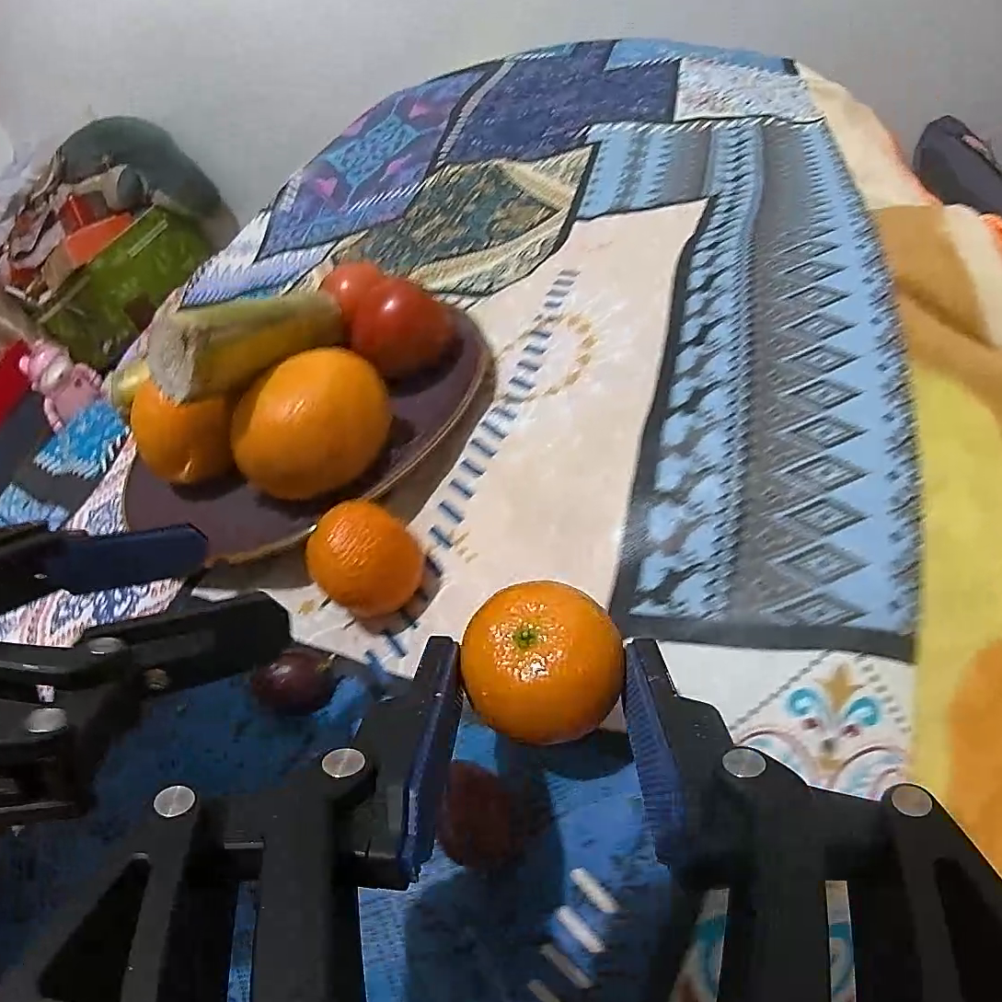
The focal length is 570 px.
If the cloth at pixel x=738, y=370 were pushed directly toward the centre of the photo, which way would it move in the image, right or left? Left
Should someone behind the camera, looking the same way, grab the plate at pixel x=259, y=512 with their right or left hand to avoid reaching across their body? Left
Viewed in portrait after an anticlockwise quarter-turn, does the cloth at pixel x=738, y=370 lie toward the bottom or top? Top
